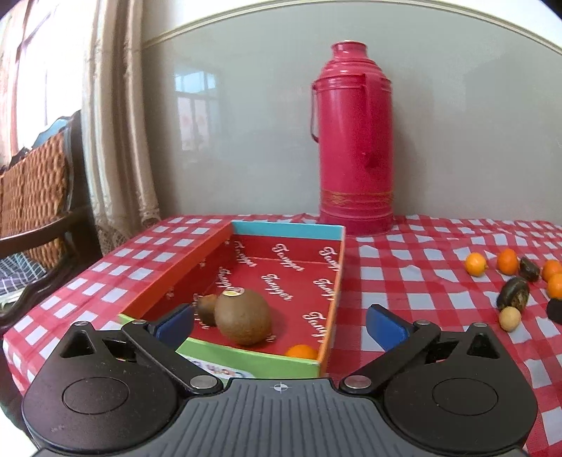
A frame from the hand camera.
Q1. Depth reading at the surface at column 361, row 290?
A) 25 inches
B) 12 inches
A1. B

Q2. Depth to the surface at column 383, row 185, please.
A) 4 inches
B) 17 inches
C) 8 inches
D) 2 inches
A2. B

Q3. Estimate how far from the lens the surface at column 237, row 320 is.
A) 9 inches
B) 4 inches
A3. A

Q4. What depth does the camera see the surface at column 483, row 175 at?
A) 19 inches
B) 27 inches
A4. A

